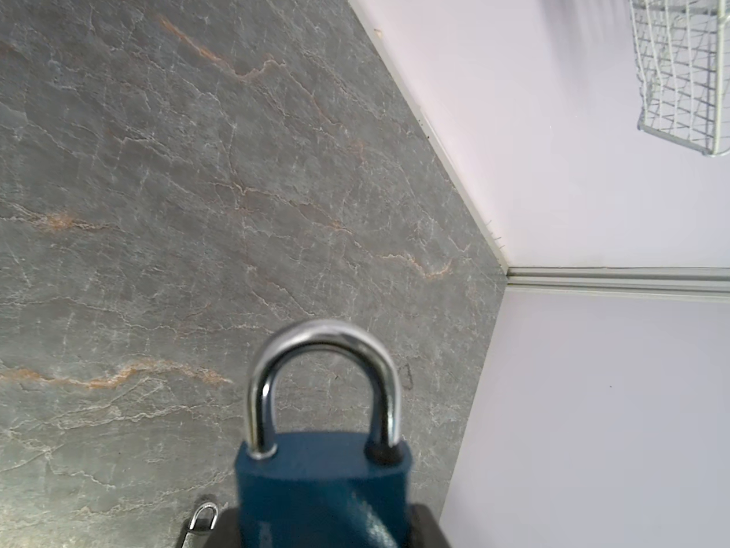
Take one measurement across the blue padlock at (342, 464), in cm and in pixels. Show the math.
Actual size: about 3.6 cm
Edge pixels: (235, 464), (411, 464)
Apparent size = 411 - 235 = 176 px
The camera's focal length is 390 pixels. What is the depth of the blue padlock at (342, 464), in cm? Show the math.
Depth = focal length * actual size / apparent size = 390 * 3.6 / 176 = 8.0 cm
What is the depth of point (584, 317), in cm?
71.6
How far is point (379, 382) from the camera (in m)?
0.07
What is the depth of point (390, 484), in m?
0.08
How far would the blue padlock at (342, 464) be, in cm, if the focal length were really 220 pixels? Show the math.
Depth = focal length * actual size / apparent size = 220 * 3.6 / 176 = 4.5 cm
